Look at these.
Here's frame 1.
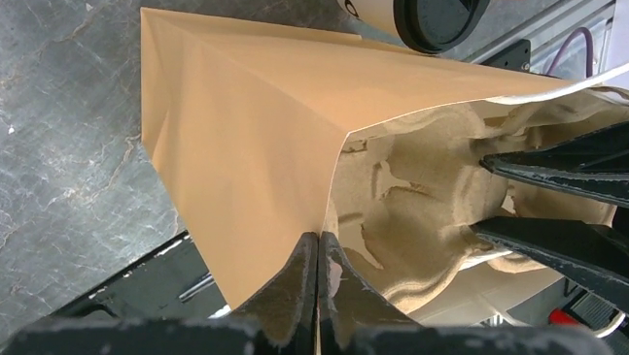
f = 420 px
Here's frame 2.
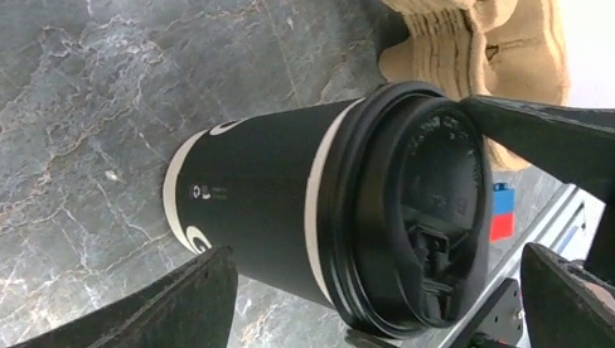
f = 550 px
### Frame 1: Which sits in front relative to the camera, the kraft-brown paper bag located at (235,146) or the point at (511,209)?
the kraft-brown paper bag located at (235,146)

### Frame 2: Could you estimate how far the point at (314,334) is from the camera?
approx. 31.6 centimetres

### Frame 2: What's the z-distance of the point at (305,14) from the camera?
approx. 29.2 centimetres

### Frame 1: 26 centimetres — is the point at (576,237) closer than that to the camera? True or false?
true

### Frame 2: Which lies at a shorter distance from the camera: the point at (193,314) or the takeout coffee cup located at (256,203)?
the point at (193,314)

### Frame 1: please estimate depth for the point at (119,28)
approx. 31.9 centimetres

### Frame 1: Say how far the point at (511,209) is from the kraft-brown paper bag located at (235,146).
approx. 15.3 centimetres

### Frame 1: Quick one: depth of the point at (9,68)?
approx. 29.5 centimetres

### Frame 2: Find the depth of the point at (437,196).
approx. 18.1 centimetres

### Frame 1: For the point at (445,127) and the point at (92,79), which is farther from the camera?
the point at (92,79)

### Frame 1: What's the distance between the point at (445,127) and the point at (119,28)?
approx. 25.6 centimetres

